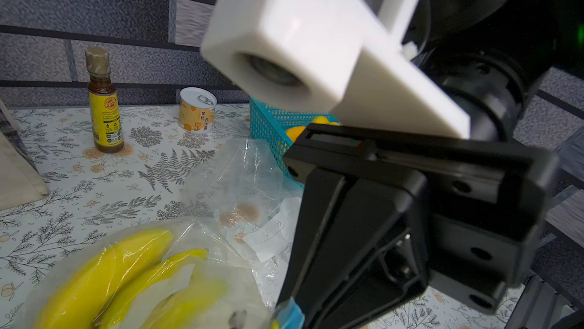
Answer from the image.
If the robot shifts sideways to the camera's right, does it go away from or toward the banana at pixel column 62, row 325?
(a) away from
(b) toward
(a) away from
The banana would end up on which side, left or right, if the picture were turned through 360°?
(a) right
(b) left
(b) left
